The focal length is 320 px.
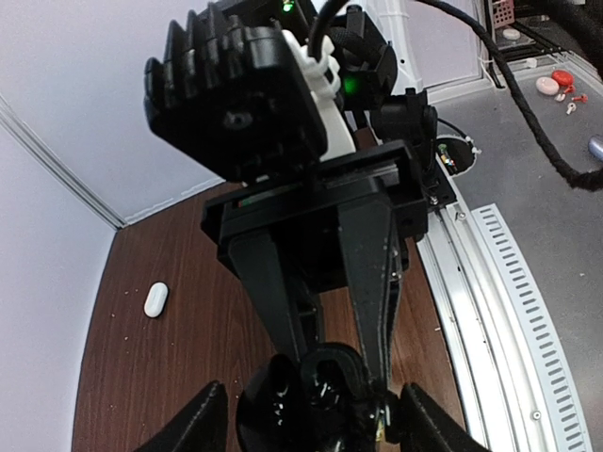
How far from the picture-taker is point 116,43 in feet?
1.469

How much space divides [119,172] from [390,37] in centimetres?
68.5

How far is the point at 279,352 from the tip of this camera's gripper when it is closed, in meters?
0.021

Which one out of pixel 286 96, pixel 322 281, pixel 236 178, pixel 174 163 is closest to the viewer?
pixel 286 96

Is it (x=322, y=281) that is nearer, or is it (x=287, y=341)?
(x=287, y=341)

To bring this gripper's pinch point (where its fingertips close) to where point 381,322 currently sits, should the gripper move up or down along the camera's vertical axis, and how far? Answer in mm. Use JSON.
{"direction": "up", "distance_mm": 24}

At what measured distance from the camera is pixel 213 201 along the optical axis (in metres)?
0.145

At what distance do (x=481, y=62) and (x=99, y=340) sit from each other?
39.19 inches

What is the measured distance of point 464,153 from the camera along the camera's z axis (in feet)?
1.525

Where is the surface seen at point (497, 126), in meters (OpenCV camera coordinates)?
(0.331, -0.192, 0.469)

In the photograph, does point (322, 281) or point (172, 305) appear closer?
point (322, 281)

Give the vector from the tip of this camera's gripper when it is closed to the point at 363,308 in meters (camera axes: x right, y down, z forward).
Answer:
(0.017, -0.029, 0.010)

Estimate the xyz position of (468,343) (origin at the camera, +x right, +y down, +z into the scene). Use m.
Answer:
(0.179, 0.121, 0.314)

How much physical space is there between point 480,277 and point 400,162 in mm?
293

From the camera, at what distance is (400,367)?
330mm

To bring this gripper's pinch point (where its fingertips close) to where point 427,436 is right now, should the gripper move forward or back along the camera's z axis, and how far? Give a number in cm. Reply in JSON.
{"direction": "back", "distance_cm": 2.7}

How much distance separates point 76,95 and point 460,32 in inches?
31.61

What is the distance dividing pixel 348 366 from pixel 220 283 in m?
0.447

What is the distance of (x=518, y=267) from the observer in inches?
13.12

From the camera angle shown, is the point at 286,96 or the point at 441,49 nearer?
the point at 286,96

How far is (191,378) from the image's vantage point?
42.2 cm

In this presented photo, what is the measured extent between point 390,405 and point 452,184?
0.433 metres

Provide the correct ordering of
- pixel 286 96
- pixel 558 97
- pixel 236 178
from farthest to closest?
pixel 558 97 → pixel 236 178 → pixel 286 96

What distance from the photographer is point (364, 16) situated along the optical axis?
7.91 inches

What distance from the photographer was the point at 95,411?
448mm

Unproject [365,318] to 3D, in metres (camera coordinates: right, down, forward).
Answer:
(0.018, 0.028, 0.102)

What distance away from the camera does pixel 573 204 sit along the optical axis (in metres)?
0.339
